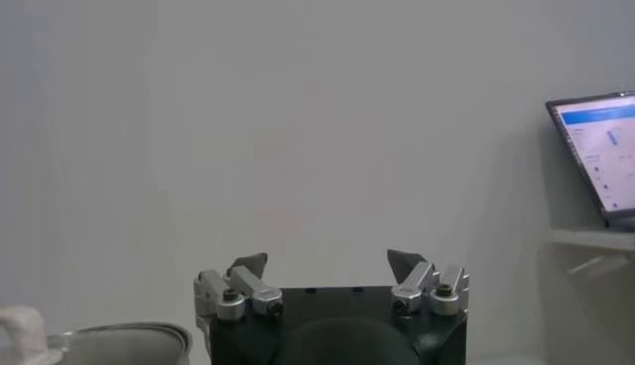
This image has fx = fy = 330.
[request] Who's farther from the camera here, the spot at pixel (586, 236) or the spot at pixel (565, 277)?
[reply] The spot at pixel (565, 277) is more distant.
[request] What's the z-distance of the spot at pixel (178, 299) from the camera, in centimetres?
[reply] 60.9 centimetres.
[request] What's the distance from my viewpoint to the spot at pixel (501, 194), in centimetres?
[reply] It's about 63.2 centimetres away.
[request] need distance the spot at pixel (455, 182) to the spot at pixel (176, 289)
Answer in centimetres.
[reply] Approximately 56.9 centimetres.
